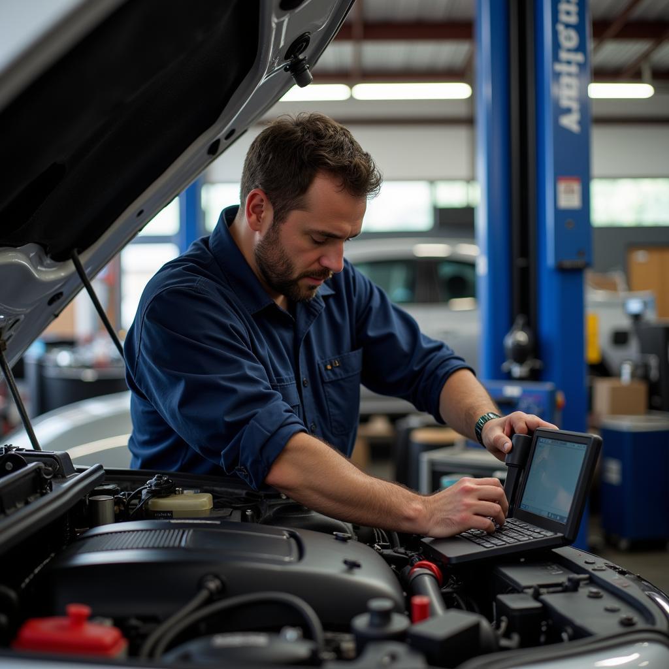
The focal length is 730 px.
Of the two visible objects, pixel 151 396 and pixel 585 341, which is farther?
pixel 585 341

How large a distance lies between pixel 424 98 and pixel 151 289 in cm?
972

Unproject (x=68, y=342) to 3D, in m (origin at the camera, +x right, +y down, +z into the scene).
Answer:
(-2.54, 0.07, 7.00)

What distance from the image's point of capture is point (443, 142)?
11.3m

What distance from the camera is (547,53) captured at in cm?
316

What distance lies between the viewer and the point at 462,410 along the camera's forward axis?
1685 mm

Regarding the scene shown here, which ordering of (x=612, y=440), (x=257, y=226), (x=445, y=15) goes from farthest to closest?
(x=445, y=15)
(x=612, y=440)
(x=257, y=226)

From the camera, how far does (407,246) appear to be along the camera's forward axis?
596cm

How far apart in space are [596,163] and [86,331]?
811 centimetres

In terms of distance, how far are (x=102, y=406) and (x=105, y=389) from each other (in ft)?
7.40

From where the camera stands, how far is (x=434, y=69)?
1059 cm

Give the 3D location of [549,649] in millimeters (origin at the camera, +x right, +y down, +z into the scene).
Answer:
(232, 339, 789)

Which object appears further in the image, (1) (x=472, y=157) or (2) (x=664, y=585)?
(1) (x=472, y=157)

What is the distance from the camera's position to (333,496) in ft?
3.98

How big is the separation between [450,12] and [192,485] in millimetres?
8558

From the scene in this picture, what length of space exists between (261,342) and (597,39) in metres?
8.88

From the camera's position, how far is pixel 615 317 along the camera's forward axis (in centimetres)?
499

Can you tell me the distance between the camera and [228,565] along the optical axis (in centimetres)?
88

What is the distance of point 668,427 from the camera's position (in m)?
3.77

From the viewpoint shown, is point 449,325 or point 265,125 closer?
point 265,125

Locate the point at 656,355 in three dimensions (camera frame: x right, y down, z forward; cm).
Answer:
(185, 12, 421)

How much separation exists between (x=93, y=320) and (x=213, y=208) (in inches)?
97.5

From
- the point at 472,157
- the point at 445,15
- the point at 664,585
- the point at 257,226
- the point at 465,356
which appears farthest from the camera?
the point at 472,157
